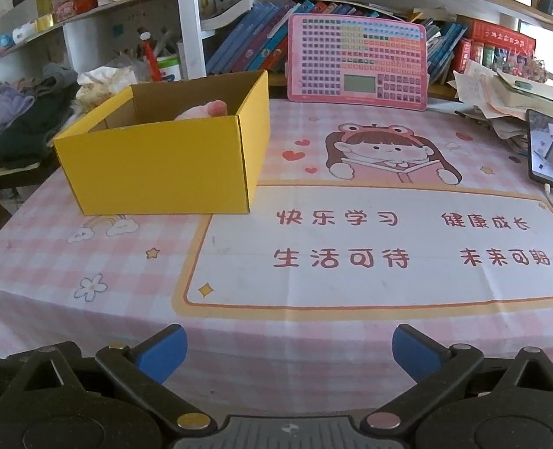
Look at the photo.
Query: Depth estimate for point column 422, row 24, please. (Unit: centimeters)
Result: Around 62.0 centimeters
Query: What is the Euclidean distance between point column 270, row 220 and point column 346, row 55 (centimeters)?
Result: Around 49.3 centimeters
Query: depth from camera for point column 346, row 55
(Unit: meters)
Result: Around 0.641 meters
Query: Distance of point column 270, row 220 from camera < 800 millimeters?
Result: Yep
